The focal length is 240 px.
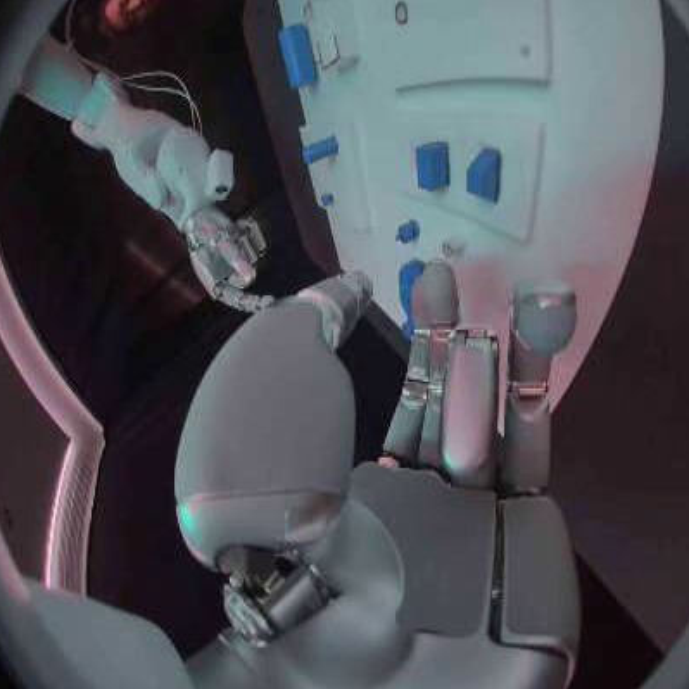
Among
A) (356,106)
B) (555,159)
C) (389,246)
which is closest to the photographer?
(555,159)

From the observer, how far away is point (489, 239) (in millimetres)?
118

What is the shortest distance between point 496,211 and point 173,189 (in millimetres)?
416

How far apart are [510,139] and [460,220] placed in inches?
2.34

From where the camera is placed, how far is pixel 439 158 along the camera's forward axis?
0.109 metres

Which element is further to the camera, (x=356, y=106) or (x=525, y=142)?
(x=356, y=106)

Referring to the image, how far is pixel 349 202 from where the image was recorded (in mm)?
264

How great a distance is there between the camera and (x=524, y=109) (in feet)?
0.199

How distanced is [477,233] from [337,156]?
0.614 feet

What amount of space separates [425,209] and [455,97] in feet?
0.245

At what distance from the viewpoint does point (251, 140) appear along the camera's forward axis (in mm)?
544

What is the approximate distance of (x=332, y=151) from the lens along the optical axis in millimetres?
215

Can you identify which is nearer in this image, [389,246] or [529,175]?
[529,175]

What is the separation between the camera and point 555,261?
0.276 feet

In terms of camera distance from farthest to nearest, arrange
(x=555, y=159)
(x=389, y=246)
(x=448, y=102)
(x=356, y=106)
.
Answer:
(x=389, y=246) > (x=356, y=106) > (x=448, y=102) > (x=555, y=159)

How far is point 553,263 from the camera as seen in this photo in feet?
0.281

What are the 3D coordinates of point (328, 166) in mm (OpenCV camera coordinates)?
(-24, -181, 267)

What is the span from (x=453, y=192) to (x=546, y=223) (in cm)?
5.8

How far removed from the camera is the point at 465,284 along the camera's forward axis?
0.515 feet

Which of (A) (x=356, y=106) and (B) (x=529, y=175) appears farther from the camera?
(A) (x=356, y=106)

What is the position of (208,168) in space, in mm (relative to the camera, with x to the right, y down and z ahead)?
(-218, -212, 293)

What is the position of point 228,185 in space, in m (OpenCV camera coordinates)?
(-0.177, -0.185, 0.299)

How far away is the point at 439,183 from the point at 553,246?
2.75 inches
